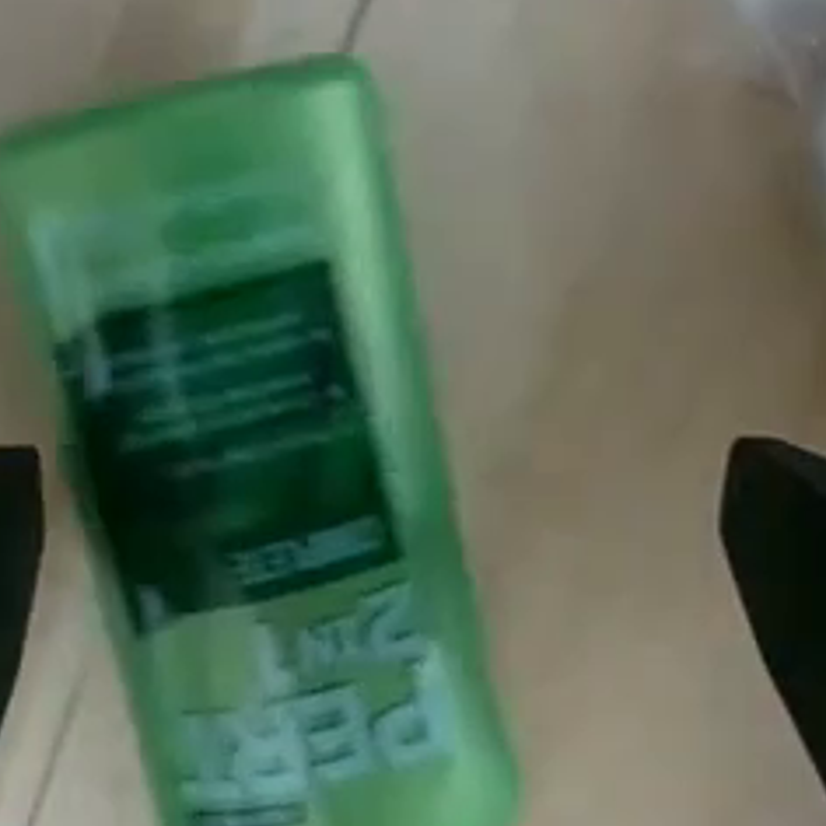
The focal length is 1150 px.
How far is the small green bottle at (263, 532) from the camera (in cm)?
10.2
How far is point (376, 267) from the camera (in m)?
0.10
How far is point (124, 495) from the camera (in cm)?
10.0
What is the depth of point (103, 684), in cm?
12.7
